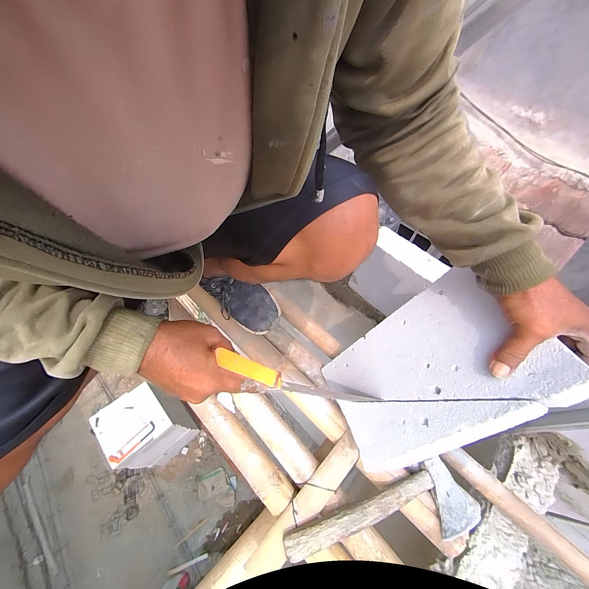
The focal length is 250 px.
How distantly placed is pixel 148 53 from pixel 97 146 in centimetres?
5.8

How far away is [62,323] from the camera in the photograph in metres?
0.22

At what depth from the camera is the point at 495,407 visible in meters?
0.29

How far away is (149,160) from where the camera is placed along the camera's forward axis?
17.2cm

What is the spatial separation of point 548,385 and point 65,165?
45.0 centimetres

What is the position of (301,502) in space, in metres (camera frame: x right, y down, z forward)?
(0.013, 0.354, 0.422)

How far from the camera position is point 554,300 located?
0.26 meters

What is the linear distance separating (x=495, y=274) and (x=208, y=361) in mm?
339

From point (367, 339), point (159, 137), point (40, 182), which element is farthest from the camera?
point (367, 339)

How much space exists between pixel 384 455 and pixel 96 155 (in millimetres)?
466

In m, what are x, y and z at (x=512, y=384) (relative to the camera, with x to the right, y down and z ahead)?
(0.250, 0.103, 0.284)

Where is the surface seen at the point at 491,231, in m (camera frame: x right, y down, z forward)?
(0.210, -0.067, 0.264)

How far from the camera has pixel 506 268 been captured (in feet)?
0.90

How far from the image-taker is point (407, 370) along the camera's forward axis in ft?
1.27

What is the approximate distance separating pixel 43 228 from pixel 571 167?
9.813ft

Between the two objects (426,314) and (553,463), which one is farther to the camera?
(553,463)

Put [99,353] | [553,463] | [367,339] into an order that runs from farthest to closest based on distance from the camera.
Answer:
[553,463], [367,339], [99,353]

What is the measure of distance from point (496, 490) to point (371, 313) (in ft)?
1.47

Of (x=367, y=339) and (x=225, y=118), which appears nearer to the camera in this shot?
(x=225, y=118)

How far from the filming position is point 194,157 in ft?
0.62

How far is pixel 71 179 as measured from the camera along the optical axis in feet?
0.49

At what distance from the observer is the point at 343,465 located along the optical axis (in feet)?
1.49

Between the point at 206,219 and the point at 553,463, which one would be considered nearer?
the point at 206,219
